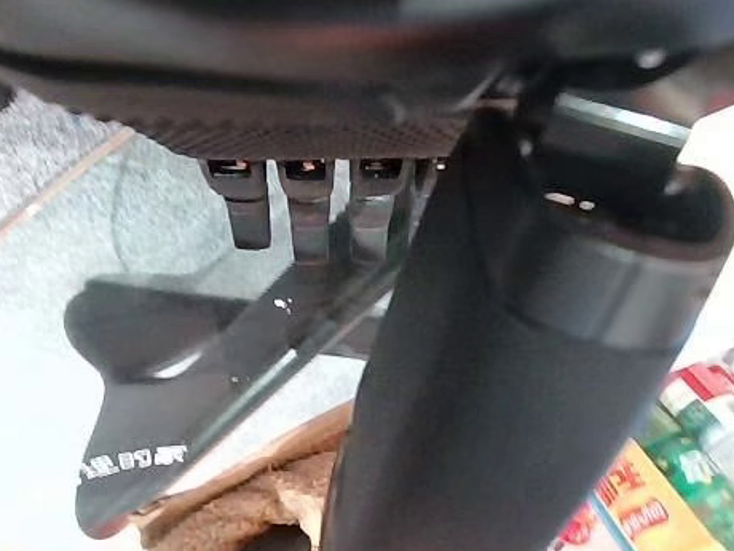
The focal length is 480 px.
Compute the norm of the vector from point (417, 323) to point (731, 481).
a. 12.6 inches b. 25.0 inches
b.
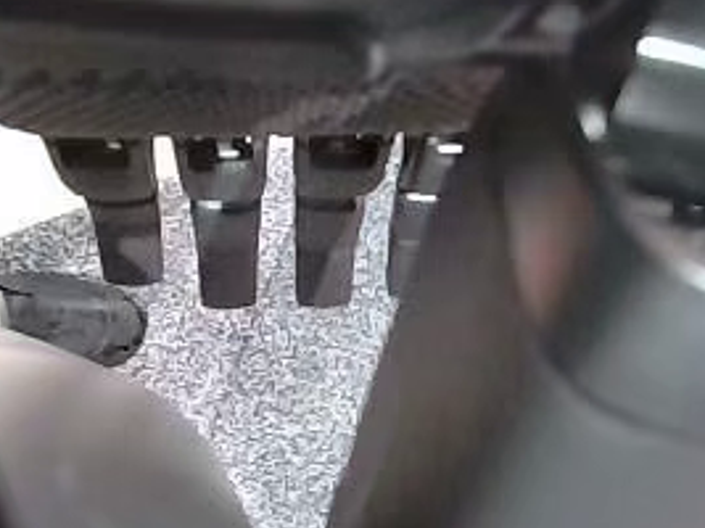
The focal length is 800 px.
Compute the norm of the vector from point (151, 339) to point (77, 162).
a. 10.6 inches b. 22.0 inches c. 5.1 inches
b.
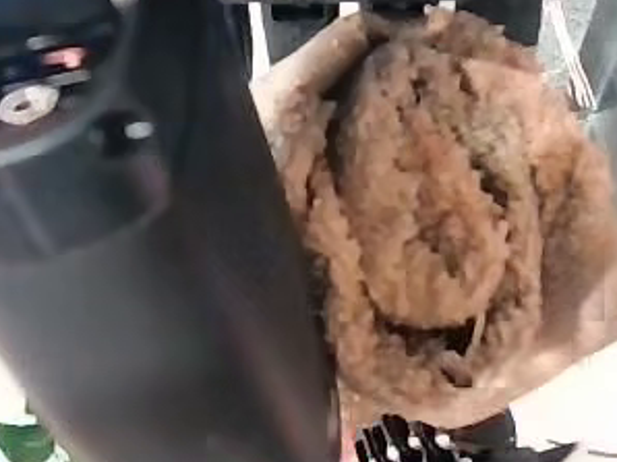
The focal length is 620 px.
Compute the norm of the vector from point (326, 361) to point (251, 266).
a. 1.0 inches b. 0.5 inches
a.
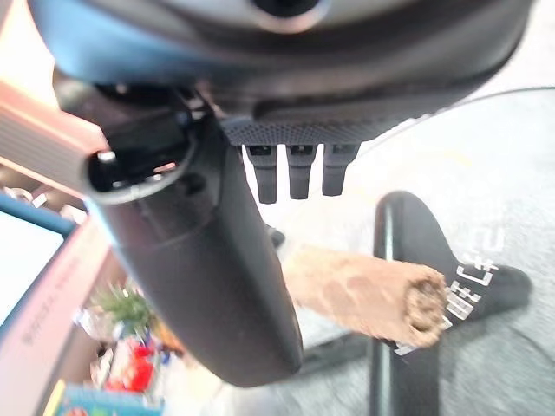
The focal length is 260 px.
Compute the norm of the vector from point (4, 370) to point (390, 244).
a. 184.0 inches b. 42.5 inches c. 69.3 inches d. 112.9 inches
c.
